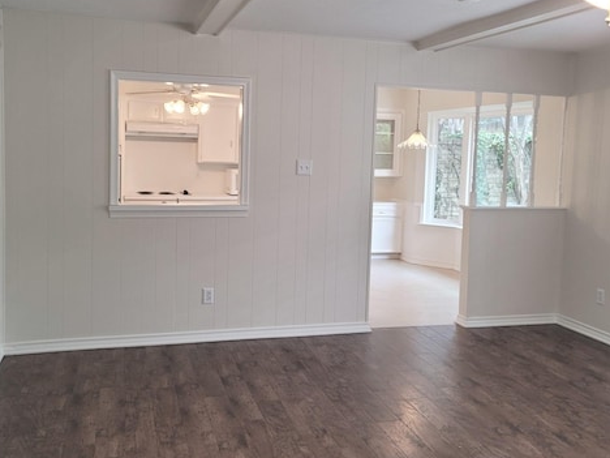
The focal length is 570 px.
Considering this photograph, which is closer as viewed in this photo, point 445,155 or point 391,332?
point 391,332

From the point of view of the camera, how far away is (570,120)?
499cm

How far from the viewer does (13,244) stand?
389 centimetres

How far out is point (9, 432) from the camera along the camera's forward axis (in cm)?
292

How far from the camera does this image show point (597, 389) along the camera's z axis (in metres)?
3.68

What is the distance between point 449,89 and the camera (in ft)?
15.4

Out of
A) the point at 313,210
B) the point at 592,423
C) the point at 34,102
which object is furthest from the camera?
the point at 313,210

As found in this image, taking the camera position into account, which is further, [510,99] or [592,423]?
[510,99]

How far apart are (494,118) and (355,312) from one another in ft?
7.24

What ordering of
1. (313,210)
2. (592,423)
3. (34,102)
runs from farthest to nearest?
(313,210) → (34,102) → (592,423)

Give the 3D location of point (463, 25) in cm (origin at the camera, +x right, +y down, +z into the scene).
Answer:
(108, -139, 384)

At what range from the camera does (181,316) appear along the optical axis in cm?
431

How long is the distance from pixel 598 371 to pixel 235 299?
2.62 metres

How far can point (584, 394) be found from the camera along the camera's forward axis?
3.59 m

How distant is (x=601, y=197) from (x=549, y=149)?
2.37ft

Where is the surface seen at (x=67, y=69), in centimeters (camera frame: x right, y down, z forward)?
(-163, -109, 384)

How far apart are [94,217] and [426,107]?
505 centimetres

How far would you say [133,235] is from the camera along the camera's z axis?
412cm

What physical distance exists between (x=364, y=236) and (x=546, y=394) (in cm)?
175

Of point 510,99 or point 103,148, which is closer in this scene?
point 103,148

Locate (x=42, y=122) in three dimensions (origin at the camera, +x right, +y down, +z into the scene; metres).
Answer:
(-1.78, -0.73, 3.84)

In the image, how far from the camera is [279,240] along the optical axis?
175 inches

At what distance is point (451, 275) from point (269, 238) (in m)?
3.42
